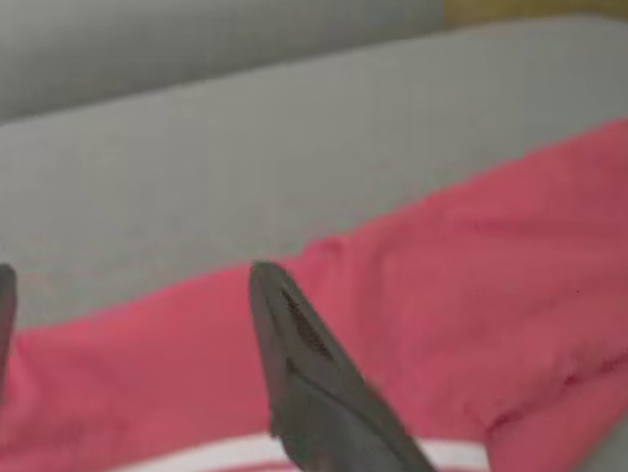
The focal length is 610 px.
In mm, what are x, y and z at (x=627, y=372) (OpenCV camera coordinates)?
(122, 55, 287)

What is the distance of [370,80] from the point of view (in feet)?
1.45

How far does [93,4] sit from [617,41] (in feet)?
1.55

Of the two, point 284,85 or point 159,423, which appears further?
point 284,85

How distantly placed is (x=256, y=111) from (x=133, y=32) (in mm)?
184

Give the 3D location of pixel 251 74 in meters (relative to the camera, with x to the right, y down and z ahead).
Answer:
(-0.044, -0.114, 0.433)

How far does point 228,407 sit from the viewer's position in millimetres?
205

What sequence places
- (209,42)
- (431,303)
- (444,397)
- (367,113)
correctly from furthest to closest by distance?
(209,42) → (367,113) → (431,303) → (444,397)

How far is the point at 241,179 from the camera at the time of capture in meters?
0.32

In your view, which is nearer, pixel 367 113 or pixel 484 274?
pixel 484 274

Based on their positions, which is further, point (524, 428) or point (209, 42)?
point (209, 42)

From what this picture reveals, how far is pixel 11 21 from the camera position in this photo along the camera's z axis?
1.442 ft

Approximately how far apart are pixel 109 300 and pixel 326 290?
0.09 m

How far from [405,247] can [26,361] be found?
16.5cm

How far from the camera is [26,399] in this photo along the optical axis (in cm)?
16.7

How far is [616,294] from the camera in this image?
11.97 inches

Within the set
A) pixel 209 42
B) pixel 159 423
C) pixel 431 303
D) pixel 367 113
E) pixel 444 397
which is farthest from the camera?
pixel 209 42

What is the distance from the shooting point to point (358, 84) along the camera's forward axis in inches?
17.15

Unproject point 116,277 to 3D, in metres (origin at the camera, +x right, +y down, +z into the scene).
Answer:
(-0.084, 0.018, 0.252)

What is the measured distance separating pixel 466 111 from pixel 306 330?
1.203 feet

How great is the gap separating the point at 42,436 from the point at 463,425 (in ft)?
0.47

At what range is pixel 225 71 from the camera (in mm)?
560

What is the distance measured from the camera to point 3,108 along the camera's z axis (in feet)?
1.48
